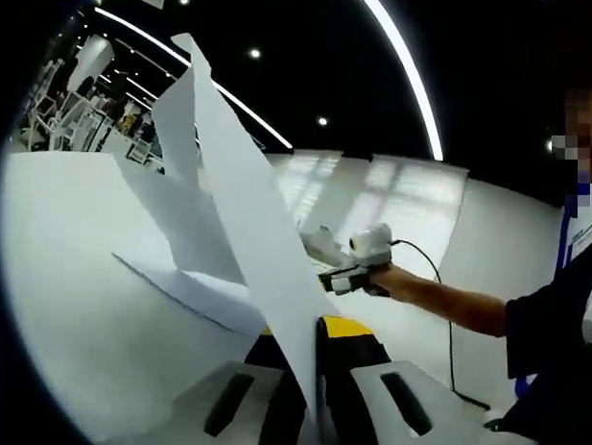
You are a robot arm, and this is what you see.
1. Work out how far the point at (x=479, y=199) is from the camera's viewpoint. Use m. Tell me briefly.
The camera sees the point at (x=479, y=199) at a depth of 1.790m.
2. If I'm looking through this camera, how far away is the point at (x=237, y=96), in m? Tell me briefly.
In this image, the depth of the point at (x=237, y=96) is roughly 3.377m.
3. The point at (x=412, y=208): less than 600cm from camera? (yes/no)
yes
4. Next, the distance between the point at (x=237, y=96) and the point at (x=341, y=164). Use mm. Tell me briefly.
Between the point at (x=237, y=96) and the point at (x=341, y=164), the distance is 2523mm.
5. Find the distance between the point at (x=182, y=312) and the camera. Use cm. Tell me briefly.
The point at (x=182, y=312) lies at roughly 15.6cm from the camera.
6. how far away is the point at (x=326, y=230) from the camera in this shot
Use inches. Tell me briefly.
Seen from the camera, the point at (x=326, y=230) lies at a depth of 106.2in.
